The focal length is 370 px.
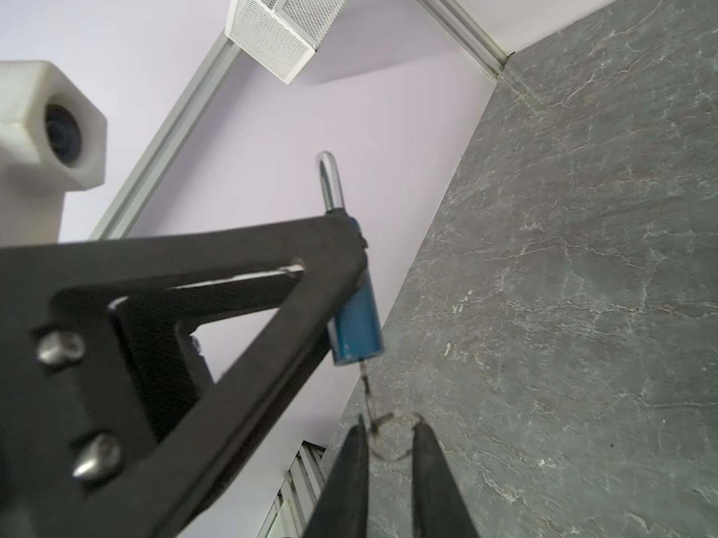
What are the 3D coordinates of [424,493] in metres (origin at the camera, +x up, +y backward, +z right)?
(-0.040, -0.074, 0.013)

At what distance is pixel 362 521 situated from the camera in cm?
7.2

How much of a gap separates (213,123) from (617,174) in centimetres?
51.0

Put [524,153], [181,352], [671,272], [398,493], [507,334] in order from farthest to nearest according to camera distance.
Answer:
[524,153] → [398,493] → [507,334] → [671,272] → [181,352]

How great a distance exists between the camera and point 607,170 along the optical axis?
13.47 inches

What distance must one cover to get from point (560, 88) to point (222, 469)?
544 mm

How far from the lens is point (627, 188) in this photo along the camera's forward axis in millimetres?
317

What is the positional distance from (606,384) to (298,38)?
1.425ft

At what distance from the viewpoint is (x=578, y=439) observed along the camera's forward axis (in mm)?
274

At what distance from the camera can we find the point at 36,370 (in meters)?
0.075

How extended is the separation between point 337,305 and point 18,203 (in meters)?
0.107

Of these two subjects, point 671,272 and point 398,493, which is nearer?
point 671,272

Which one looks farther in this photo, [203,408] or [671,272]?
[671,272]

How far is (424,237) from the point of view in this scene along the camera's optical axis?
60.0 cm

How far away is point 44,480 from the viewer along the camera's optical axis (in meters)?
0.070

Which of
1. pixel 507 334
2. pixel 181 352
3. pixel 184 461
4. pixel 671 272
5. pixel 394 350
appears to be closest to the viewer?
pixel 184 461

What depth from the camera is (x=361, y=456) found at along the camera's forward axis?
3.30 inches

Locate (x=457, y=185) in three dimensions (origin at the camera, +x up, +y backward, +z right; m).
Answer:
(0.126, -0.577, 0.159)

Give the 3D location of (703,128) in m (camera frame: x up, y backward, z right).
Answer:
(0.108, -0.276, 0.284)

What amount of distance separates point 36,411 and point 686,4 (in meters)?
0.549

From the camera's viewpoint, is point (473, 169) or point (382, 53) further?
point (382, 53)

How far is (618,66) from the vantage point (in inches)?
15.13

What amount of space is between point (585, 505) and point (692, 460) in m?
0.074
